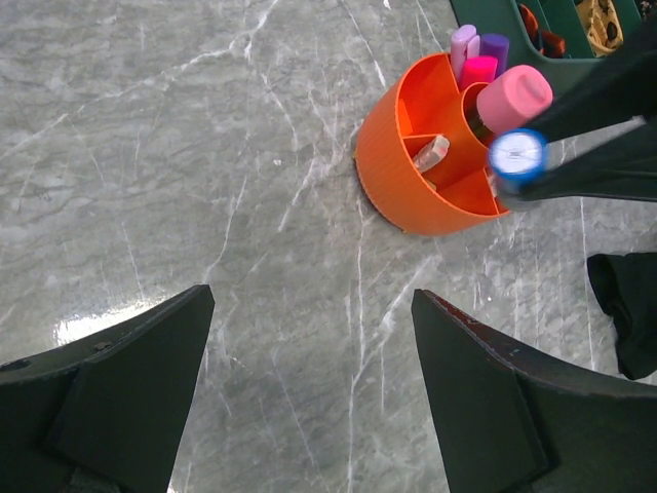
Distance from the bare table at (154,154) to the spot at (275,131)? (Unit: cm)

My estimate is 11.1 centimeters.

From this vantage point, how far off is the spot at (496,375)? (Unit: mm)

It's 79 millimeters away.

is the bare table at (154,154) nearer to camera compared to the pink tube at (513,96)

No.

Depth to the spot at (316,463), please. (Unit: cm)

It's 32.6 centimeters away.

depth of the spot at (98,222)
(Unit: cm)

The spot at (98,222) sits about 31.4 centimeters away.

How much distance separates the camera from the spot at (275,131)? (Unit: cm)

Maybe 38.2 centimeters.

